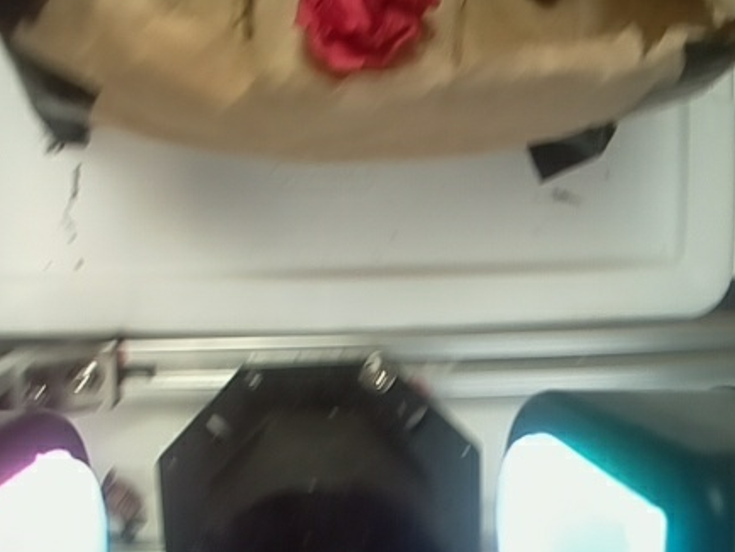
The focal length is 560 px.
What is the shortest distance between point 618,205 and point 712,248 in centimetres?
5.4

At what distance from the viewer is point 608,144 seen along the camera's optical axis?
11.28 inches

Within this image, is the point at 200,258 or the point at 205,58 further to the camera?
the point at 200,258

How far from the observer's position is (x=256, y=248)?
0.884ft

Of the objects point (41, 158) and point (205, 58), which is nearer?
point (205, 58)

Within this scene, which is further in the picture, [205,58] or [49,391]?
[49,391]

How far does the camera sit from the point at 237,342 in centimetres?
27.1

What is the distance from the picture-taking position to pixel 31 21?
5.09 inches

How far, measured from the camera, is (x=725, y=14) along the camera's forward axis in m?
0.15

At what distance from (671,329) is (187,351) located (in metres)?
0.24

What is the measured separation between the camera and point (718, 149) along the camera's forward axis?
0.29 metres

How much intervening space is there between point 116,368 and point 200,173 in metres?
0.11

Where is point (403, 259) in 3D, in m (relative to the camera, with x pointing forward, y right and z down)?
(0.278, 0.018, -0.008)

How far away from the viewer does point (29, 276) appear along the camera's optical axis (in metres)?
0.26

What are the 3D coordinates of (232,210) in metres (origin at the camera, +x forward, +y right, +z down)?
(0.267, -0.065, -0.032)

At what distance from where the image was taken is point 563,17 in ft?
0.91

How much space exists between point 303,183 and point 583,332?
156mm

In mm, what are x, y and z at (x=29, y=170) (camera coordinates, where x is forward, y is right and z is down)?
(254, -167, -52)

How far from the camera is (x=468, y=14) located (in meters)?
0.27

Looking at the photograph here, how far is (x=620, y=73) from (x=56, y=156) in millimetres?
243

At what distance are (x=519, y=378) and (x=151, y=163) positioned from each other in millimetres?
209
